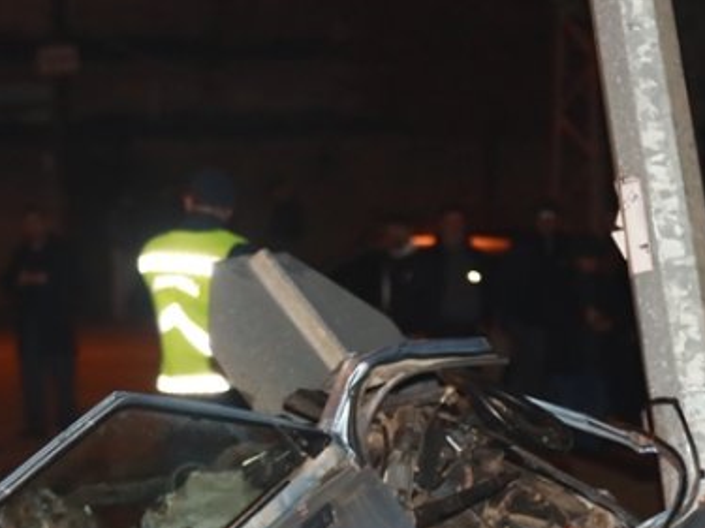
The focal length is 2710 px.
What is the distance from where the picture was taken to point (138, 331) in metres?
36.9

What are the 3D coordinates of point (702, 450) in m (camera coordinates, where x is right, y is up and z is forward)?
(1.18, -0.63, 9.05)

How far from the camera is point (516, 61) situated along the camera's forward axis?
44248 mm

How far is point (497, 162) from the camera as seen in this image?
47052 millimetres

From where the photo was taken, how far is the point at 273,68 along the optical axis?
47.0 m

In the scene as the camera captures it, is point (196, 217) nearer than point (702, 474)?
No

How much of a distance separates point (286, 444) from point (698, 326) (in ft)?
7.25

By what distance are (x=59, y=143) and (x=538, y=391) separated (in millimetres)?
27414

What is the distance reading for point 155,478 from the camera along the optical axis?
299 inches

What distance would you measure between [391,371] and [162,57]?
38.9 meters

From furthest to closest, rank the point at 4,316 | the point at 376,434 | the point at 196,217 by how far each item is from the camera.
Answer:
the point at 4,316 → the point at 196,217 → the point at 376,434

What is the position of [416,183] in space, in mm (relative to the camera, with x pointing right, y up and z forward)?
(1113, 1404, 47123)

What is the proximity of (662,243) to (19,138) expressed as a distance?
36.0m

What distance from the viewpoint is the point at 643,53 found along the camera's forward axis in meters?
9.24

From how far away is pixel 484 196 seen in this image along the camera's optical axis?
46996 millimetres

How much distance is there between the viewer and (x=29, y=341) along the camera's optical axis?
19.0 meters

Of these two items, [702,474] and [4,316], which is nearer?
[702,474]

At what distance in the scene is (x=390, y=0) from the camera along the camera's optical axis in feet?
146

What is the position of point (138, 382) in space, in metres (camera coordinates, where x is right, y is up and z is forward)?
(-2.06, -1.15, 26.36)

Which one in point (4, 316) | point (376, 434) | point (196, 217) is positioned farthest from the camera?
point (4, 316)

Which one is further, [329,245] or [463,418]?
[329,245]

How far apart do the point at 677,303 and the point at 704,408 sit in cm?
37

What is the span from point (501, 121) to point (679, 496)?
121 feet
